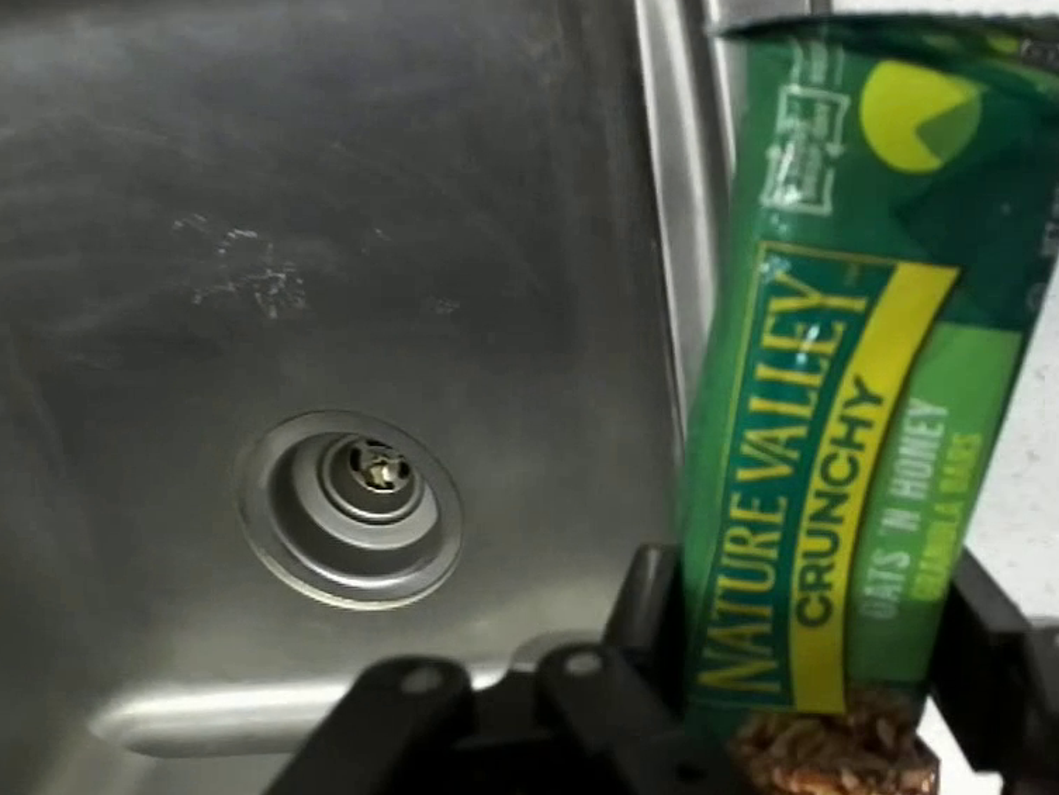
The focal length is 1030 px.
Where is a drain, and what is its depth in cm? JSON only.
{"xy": [348, 497], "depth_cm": 54.0}
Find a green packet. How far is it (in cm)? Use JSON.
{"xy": [923, 117], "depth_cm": 11.1}
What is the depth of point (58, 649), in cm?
54.0
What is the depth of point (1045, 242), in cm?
11.8
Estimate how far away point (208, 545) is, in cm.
53.1
